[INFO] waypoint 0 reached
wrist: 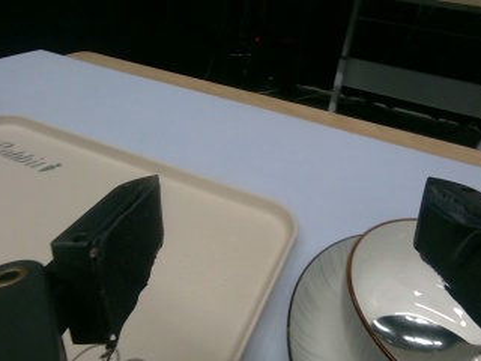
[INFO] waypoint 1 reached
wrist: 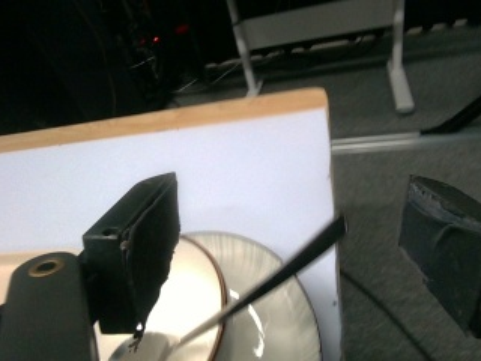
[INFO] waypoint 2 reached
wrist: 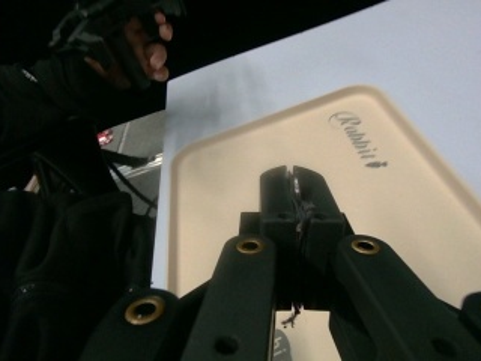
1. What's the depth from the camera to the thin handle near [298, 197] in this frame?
88 mm.
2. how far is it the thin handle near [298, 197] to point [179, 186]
312 mm.
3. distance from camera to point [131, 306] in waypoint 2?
60 mm.
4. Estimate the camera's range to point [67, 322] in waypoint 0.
69 mm.
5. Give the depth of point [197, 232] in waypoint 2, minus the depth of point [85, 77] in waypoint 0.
-211 mm.
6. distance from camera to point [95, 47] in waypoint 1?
1433 mm.
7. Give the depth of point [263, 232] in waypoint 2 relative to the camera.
81 mm.
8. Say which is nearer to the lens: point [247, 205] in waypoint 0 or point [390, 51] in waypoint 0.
Point [247, 205] in waypoint 0.
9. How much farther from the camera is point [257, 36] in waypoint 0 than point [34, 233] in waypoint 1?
1716 mm.
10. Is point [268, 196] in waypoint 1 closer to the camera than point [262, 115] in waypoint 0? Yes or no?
Yes.
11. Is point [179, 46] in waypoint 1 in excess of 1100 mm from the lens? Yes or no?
Yes.
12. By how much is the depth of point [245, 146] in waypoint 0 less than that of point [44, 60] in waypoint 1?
1028 mm.
